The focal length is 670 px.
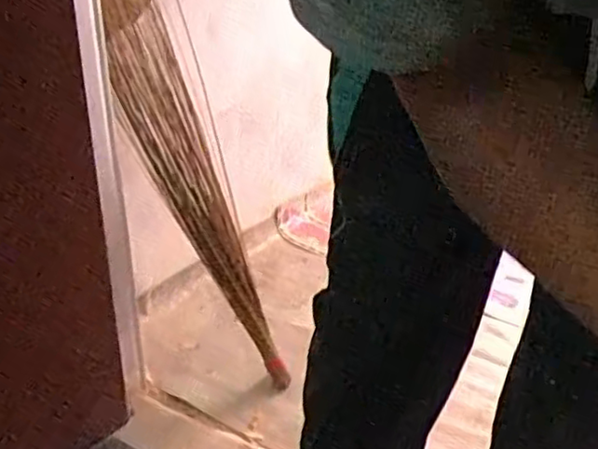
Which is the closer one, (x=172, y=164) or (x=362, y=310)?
(x=362, y=310)

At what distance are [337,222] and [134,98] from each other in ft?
1.843

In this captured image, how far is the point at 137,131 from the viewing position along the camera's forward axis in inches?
44.14

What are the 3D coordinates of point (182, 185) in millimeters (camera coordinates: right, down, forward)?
(-208, -69, 1192)

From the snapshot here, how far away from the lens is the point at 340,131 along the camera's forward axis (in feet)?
2.063

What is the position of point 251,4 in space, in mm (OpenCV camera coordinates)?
(-111, -512, 1544)

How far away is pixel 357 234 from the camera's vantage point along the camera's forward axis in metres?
0.671

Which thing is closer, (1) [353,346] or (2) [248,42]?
(1) [353,346]

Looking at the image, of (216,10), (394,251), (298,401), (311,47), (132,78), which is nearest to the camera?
(394,251)

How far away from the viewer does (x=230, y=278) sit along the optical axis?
1230mm

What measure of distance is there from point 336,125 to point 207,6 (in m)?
0.882

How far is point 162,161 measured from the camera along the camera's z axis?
116.3 cm

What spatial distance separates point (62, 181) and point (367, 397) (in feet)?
1.533

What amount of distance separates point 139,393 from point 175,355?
167 mm

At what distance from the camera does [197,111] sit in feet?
4.048

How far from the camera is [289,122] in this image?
1.745 m

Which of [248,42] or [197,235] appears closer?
[197,235]

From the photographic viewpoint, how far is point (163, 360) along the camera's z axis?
53.40 inches

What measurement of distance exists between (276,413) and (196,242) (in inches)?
13.47

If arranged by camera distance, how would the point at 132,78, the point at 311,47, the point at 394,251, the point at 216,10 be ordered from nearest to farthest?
the point at 394,251 → the point at 132,78 → the point at 216,10 → the point at 311,47

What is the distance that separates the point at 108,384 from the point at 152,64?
21.71 inches

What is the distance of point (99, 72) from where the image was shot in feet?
3.180

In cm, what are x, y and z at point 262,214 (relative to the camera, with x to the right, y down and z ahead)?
(-10.0, -2.7, 181.9)
